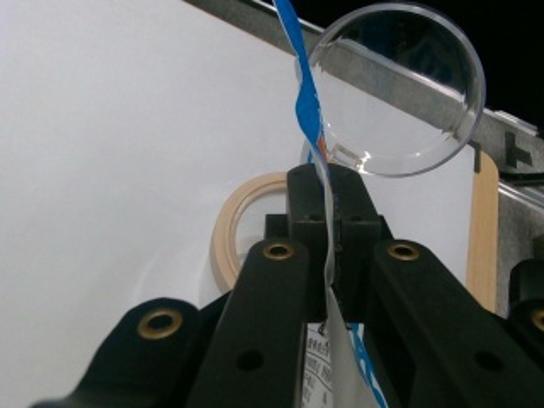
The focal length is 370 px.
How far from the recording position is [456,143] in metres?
0.158

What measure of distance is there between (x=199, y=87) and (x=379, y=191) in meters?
0.185

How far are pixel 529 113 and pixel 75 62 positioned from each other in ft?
4.768

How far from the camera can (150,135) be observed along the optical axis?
295 millimetres

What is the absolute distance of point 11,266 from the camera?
0.229 meters

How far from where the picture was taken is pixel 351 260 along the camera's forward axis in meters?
0.088

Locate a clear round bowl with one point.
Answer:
[400, 89]

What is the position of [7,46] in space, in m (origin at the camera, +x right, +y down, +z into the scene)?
(-0.207, -0.123, 0.302)

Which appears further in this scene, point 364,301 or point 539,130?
point 539,130

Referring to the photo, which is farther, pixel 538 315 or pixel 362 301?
pixel 362 301

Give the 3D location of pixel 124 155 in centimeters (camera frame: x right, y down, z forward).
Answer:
(-10.8, -3.6, 28.1)

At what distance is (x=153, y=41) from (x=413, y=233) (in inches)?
11.43

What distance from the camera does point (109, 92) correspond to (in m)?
0.304

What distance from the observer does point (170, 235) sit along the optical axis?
0.261 m

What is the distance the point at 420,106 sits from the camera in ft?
0.544

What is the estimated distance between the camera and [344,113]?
0.588 ft

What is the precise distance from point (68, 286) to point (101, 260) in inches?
0.89
